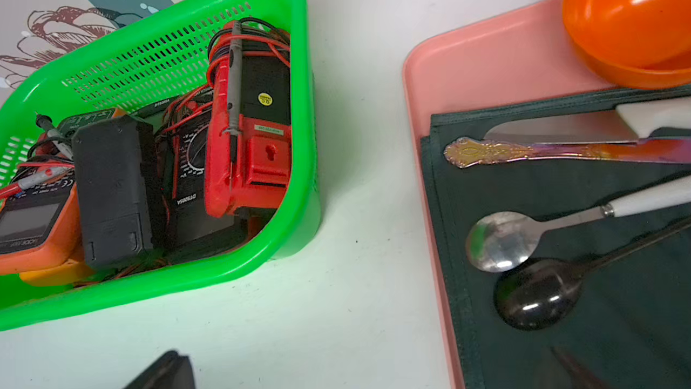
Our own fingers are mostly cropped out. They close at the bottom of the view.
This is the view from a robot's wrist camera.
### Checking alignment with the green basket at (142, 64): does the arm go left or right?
Left

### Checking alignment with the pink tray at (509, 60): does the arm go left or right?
Right

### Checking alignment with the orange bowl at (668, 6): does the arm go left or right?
Right

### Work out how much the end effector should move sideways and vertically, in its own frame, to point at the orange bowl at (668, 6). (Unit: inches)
Right by 8.5 inches, up by 2.5 inches

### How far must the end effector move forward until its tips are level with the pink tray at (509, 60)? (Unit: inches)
10.5 inches

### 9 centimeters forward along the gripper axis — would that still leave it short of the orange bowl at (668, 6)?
Yep

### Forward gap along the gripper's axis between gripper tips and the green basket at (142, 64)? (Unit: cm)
33.8 centimeters

